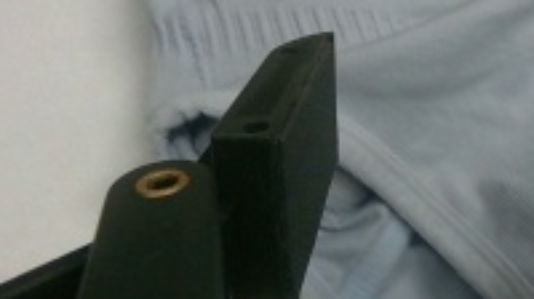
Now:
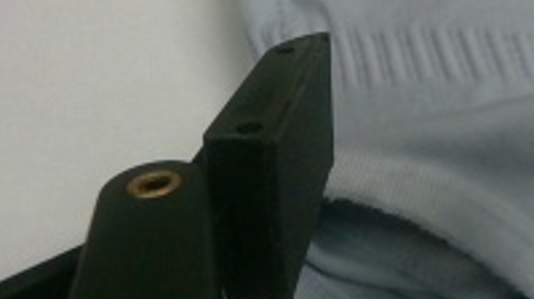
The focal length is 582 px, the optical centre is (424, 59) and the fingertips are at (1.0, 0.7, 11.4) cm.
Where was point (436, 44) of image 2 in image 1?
[296, 19]
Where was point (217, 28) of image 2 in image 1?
[129, 33]
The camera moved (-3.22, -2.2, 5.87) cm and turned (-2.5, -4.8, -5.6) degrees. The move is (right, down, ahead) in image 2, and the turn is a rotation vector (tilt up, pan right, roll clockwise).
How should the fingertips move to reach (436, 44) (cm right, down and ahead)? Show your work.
Match in image 1: (296, 19)
Lens distortion: small
Corrected for the turn = (296, 19) rotated by (2.5, 4.8, 5.6) degrees = (351, -16)
Disparity in x = 351 − 436 = -85 px
Pixels from centre = 351 − 424 = -73 px
Depth = (focal length × move right − pixels from centre × move ahead) / disparity = (582 × (-3.22) − (-73) × 5.87) / (-85) = (-1874.04 − (-428.51)) / (-85) = -1445.53 / (-85) = 17.0 cm
Right of the camera = (x − centre x) × depth / focal length = (436 − 424) × 17.0 / 582 = 0.4 cm
Down from the camera = (y − centre y) × depth / focal length = (44 − 59) × 17.0 / 582 = -0.4 cm
From the fingertips = (right, down, depth) − fingertips = (0.4, -0.4, 17.0) − (1.0, 0.7, 11.4) = (-0.6, -1.1, 5.6) cm
Would closing now pinch that exact spot? no
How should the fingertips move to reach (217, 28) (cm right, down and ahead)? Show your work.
Match in image 1: (129, 33)
Lens distortion: small
Corrected for the turn = (129, 33) rotated by (2.5, 4.8, 5.6) degrees = (192, -16)
Disparity in y = -16 − 28 = -44 px
Pixels from centre = -16 − 59 = -75 px
Depth = (focal length × move down − pixels from centre × move ahead) / disparity = (582 × (-2.2) − (-75) × 5.87) / (-44) = (-1280.4 − (-440.25)) / (-44) = -840.15 / (-44) = 19.1 cm
Right of the camera = (x − centre x) × depth / focal length = (217 − 424) × 19.1 / 582 = -6.8 cm
Down from the camera = (y − centre y) × depth / focal length = (28 − 59) × 19.1 / 582 = -1.0 cm
From the fingertips = (right, down, depth) − fingertips = (-6.8, -1.0, 19.1) − (1.0, 0.7, 11.4) = (-7.8, -1.7, 7.7) cm
Would closing now pinch that exact spot? no
